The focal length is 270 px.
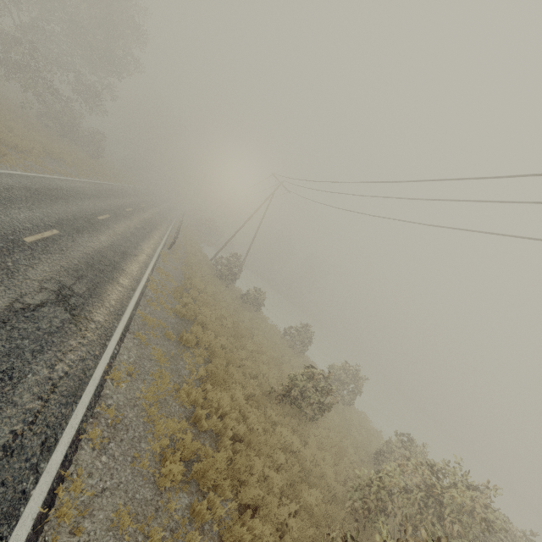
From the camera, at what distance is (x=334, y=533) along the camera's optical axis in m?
7.04

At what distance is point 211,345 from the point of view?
11844mm

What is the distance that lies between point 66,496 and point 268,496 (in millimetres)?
4559

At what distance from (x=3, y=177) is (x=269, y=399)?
48.4 ft

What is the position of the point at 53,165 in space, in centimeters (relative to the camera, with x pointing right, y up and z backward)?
(-1541, 748, -1922)

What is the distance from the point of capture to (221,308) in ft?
57.4

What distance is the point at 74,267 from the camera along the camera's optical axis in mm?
9055

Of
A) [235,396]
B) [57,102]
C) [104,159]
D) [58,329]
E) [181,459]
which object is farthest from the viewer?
[104,159]

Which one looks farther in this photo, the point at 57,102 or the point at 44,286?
the point at 57,102

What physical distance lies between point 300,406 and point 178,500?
6.68 meters

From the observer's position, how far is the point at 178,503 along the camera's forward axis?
5.11 meters

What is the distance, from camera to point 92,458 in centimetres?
470

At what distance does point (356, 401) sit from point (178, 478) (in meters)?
23.3

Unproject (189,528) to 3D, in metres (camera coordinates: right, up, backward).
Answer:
(-1.47, -4.63, -4.86)

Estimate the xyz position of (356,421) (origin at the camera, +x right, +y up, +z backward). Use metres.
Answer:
(5.28, -9.23, -16.64)

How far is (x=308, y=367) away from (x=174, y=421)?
6.79m

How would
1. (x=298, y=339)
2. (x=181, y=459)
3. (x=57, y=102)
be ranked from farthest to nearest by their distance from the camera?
(x=57, y=102), (x=298, y=339), (x=181, y=459)

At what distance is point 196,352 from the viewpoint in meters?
10.4

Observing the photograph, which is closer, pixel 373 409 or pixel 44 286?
pixel 44 286

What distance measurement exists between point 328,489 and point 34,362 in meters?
9.10
